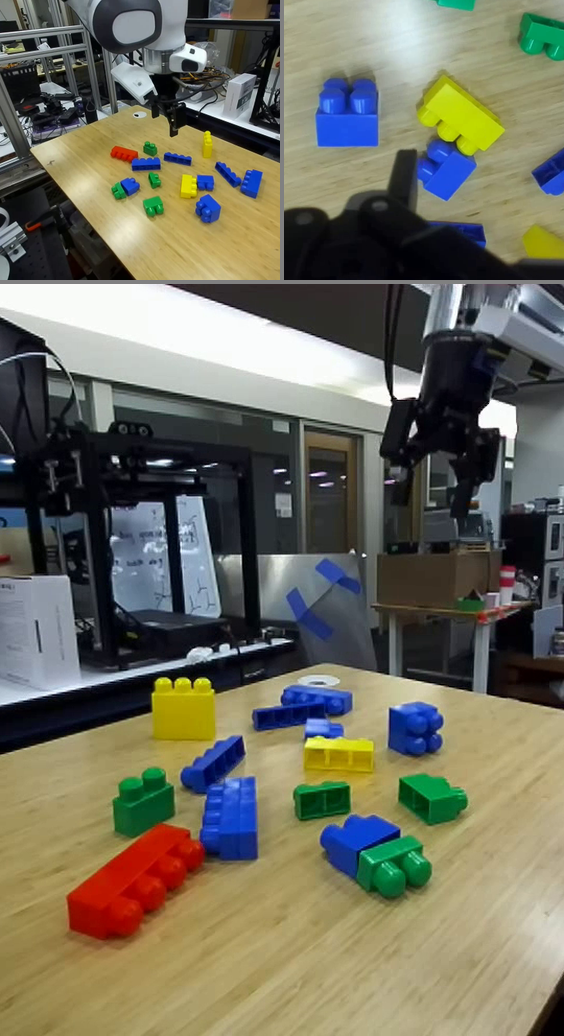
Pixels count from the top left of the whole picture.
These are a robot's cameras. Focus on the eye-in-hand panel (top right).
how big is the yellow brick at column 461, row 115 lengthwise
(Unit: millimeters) 103 millimeters
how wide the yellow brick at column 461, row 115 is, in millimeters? 63 millimeters
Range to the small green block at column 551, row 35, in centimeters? 46.0 centimeters
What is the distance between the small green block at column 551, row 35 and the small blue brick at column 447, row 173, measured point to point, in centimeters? 20.4 centimeters
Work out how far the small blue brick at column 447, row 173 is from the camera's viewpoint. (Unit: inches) 20.5 inches
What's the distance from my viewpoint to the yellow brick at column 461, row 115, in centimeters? 48.9 centimeters
